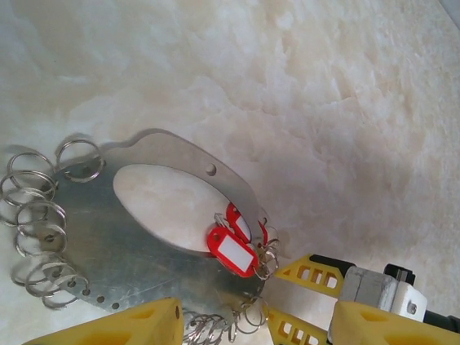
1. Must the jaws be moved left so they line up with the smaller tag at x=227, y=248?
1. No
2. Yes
2.
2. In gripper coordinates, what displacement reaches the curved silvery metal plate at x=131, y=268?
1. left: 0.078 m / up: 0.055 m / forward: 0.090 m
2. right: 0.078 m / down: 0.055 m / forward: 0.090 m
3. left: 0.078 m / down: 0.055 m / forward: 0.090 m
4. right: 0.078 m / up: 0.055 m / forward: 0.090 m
3.
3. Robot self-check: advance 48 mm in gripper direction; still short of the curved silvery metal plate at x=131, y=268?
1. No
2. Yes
2.
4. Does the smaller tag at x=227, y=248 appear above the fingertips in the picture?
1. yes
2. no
1.
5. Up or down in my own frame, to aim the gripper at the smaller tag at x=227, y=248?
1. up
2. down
2.
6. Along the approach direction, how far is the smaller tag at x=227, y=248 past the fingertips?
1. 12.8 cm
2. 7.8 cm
1.
